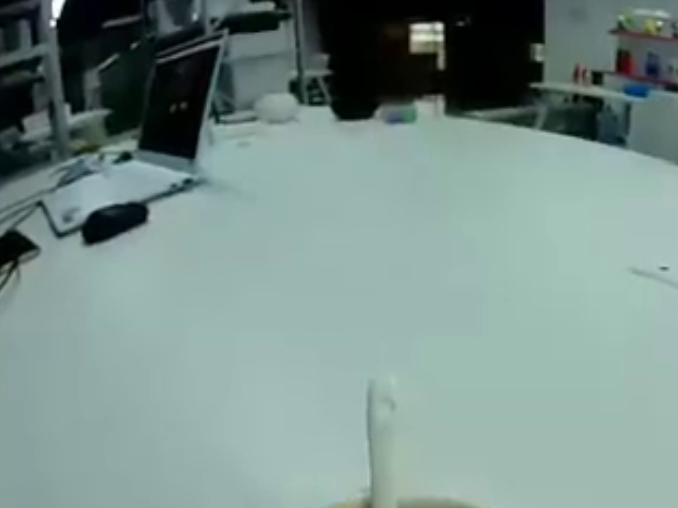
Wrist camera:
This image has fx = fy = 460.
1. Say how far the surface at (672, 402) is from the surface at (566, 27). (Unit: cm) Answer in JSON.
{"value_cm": 585.9}
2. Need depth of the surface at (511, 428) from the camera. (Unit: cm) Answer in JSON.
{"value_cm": 22.3}
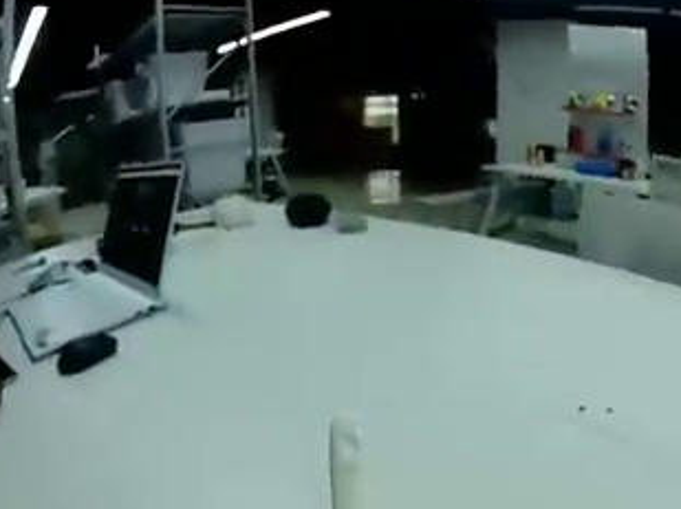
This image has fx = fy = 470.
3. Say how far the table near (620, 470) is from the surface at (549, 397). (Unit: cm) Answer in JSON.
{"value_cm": 13.3}
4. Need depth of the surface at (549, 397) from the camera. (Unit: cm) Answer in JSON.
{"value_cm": 46.6}
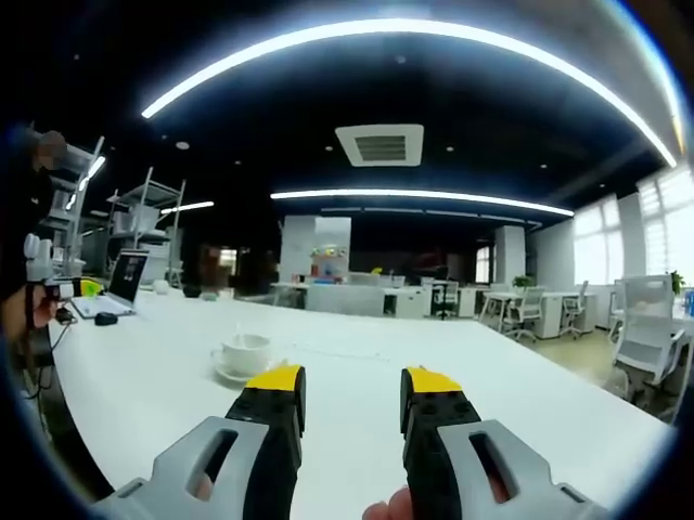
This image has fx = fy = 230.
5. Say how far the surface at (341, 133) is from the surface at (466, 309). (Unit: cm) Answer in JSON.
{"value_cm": 488.3}
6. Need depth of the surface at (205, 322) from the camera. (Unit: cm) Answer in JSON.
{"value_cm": 69.8}
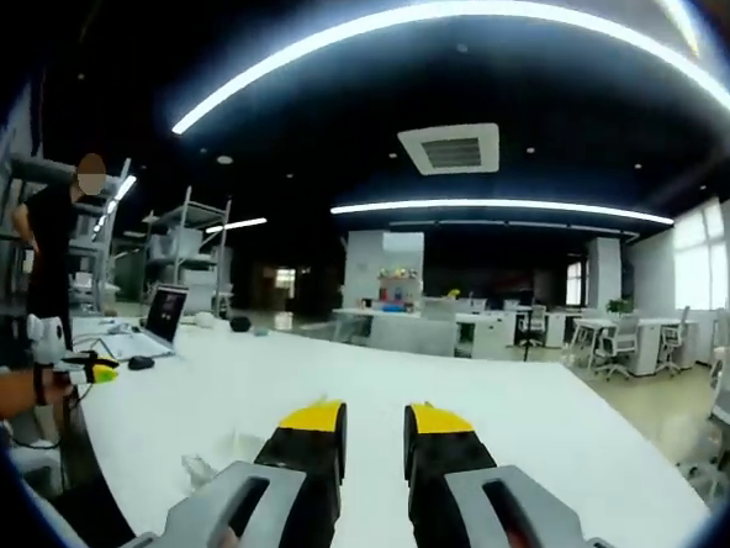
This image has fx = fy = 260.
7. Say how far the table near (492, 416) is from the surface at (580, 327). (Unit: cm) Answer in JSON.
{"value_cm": 433.0}
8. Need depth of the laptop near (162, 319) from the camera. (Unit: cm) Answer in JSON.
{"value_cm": 80.9}
